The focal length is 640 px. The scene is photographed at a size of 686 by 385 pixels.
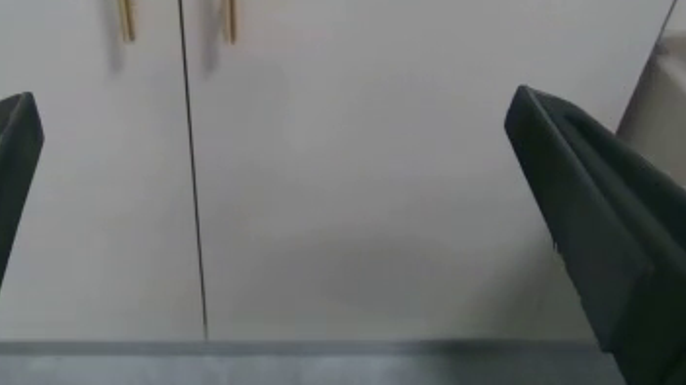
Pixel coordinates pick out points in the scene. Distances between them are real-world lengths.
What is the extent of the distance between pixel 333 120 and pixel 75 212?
289 millimetres

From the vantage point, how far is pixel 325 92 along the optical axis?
58.0 cm

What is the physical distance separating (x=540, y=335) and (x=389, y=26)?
51.0 cm

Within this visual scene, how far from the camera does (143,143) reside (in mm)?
593

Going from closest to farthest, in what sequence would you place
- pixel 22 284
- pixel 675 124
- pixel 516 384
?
pixel 675 124 → pixel 22 284 → pixel 516 384

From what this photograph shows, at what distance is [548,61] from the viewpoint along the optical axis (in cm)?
59.0

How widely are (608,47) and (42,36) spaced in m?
0.487

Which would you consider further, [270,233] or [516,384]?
[516,384]

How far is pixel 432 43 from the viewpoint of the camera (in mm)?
561

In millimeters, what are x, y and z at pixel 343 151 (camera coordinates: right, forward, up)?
(-3, 631, 41)

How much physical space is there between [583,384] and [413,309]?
0.309 meters

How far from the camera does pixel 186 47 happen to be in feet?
1.729

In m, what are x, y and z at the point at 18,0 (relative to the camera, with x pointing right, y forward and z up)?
(-0.264, 0.475, 0.156)

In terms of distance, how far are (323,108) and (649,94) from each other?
29.9cm

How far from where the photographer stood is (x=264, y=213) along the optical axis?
0.679m

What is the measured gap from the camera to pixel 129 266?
713 mm

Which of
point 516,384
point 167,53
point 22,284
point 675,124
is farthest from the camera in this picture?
point 516,384

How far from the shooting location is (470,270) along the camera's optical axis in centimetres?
78.0

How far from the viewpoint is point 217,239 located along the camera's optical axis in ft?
2.289

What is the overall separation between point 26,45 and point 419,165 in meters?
0.386

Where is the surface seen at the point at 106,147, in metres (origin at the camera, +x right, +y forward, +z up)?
(-0.229, 0.590, 0.043)

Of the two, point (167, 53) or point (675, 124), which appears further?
point (675, 124)
